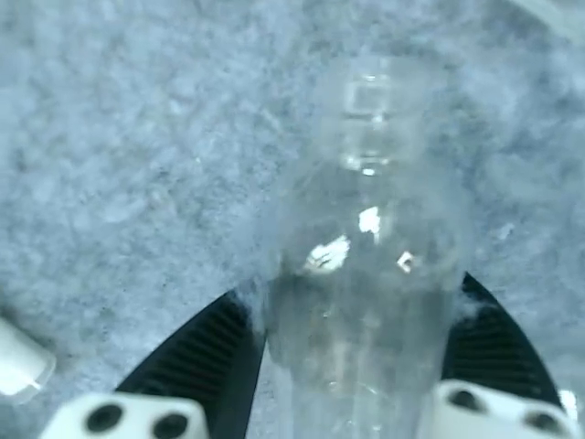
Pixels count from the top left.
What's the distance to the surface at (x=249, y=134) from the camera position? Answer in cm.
9.3
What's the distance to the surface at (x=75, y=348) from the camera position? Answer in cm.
13.5
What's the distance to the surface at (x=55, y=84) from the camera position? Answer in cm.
8.7
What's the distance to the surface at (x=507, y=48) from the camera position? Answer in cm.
8.3
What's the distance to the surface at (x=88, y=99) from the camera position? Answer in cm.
8.9
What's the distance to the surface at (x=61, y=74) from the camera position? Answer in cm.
8.6
